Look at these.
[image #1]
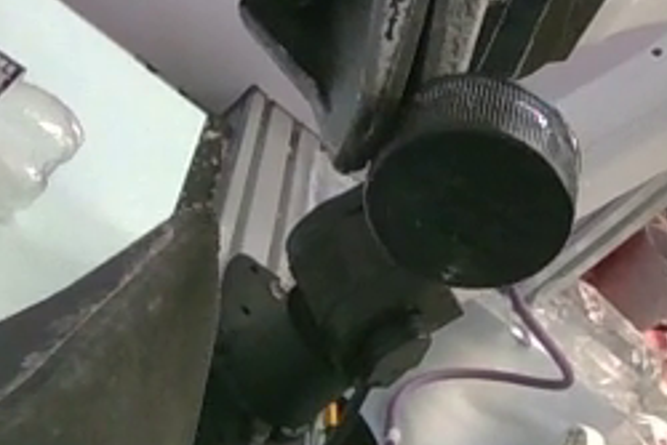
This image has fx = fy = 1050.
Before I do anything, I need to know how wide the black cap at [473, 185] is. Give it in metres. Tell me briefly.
Looks like 0.029 meters.
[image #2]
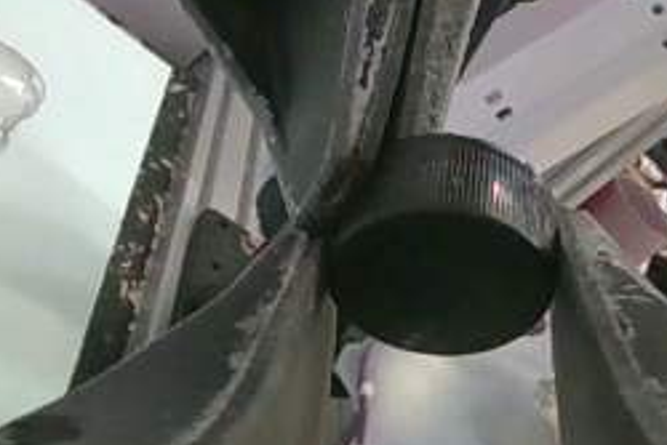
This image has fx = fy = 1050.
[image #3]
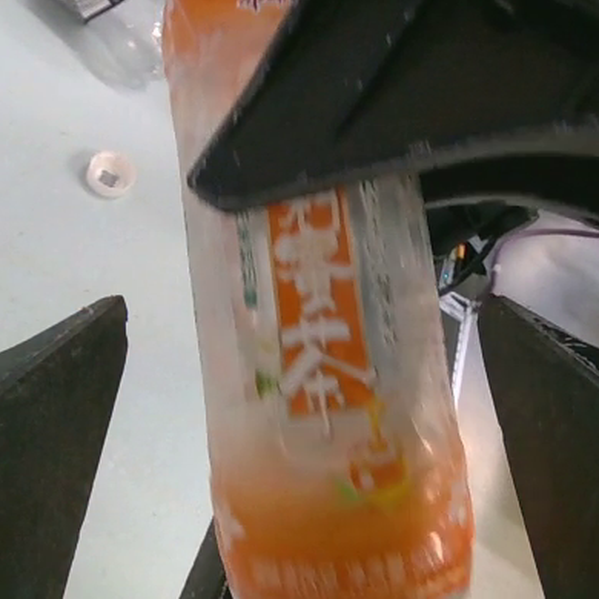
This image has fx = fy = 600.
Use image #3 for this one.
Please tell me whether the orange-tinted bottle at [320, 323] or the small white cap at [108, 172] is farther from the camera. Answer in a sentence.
I'd go with the small white cap.
